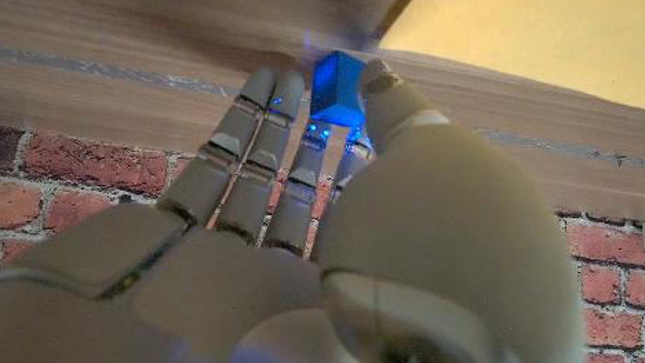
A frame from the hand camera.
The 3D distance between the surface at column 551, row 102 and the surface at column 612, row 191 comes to 0.305 m.
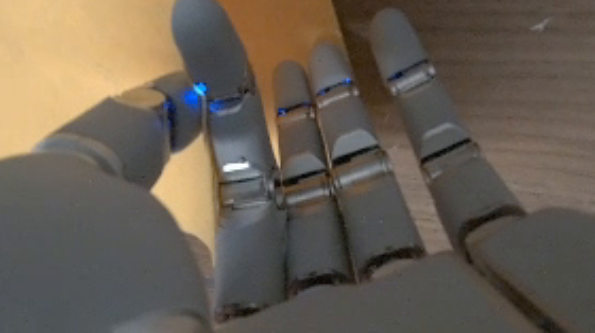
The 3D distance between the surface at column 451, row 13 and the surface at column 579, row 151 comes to 0.073 m.
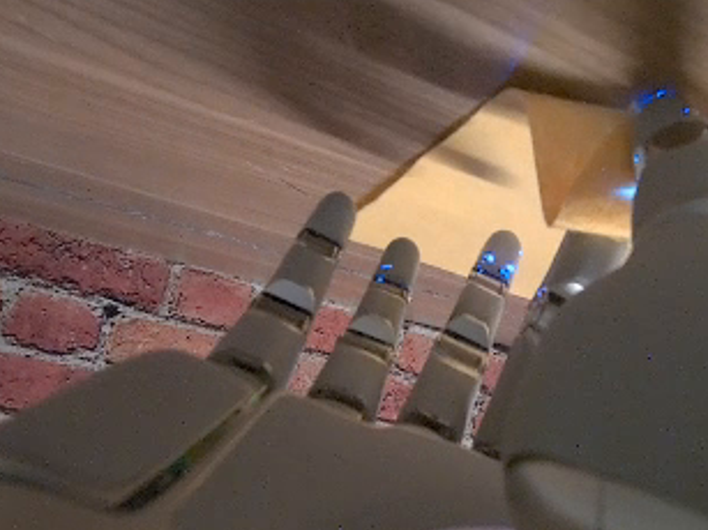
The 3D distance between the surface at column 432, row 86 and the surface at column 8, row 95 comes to 0.212 m.
